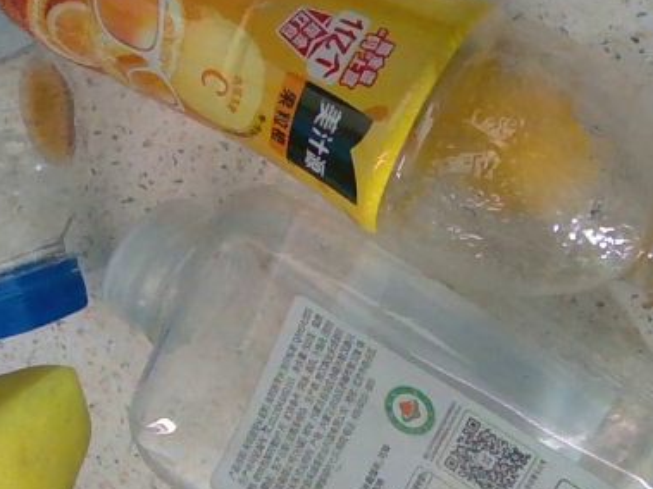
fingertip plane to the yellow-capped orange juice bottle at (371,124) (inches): 2.4
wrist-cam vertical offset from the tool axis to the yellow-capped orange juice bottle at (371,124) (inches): up by 0.5
